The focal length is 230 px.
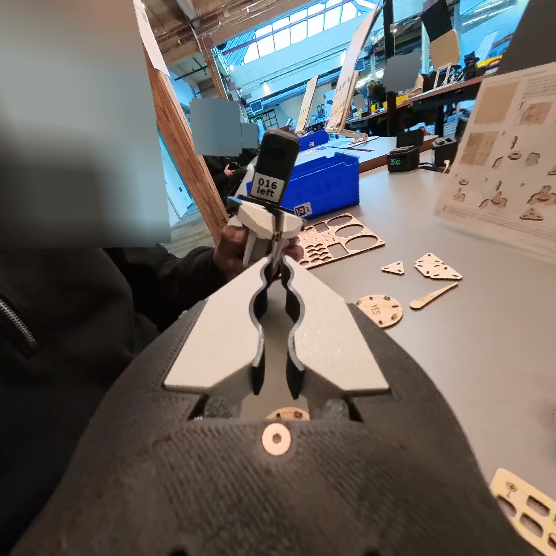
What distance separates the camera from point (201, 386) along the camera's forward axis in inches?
2.52

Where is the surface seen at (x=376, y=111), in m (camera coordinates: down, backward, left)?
(-2.850, -3.983, -1.674)

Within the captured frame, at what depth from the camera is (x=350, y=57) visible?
115.5 centimetres

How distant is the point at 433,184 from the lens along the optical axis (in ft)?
1.693

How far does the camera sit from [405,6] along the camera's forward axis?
15.512 ft

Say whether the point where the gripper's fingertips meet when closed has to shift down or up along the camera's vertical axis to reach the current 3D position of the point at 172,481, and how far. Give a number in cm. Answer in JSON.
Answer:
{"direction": "down", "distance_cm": 5.3}

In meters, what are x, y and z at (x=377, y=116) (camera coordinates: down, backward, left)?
(-2.712, -3.911, -1.668)

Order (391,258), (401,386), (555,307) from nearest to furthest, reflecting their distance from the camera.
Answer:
(401,386), (555,307), (391,258)

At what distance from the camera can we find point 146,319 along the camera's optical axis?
321 mm

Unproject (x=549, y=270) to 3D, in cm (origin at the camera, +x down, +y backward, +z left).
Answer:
(-0.7, -23.4, -27.3)

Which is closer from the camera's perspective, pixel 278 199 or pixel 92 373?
pixel 92 373

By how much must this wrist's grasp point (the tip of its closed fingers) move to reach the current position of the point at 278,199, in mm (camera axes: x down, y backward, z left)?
(-90, -160, -1)

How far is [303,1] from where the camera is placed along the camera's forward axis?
4.513 m

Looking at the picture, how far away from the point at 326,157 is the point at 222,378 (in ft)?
2.459

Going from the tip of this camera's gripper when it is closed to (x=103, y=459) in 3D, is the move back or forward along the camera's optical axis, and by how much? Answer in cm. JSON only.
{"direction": "back", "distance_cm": 10.3}

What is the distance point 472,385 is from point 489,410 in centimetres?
1.8

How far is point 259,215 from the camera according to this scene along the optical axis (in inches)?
7.43

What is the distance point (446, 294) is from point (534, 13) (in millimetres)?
362

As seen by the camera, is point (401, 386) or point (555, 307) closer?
point (401, 386)

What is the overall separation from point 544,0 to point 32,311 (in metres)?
0.635

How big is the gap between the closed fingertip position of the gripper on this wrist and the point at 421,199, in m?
0.448

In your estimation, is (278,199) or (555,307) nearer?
(555,307)

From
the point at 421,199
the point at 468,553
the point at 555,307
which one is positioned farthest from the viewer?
the point at 421,199

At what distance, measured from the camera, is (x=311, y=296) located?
0.098 metres

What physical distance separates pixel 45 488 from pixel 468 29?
302.47 inches

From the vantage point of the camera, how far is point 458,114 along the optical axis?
10.360 feet

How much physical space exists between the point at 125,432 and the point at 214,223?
6.964 feet
